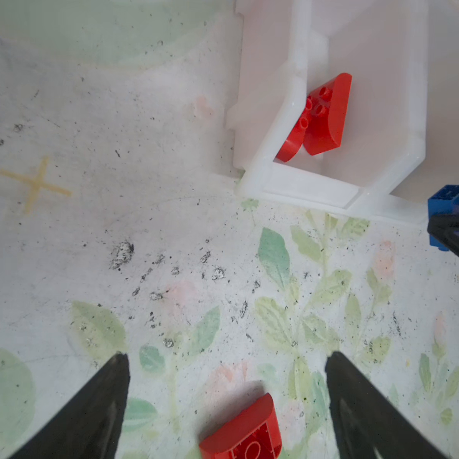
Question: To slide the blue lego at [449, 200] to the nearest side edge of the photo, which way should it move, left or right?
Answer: right

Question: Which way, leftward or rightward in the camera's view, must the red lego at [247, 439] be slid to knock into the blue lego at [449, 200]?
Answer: rightward

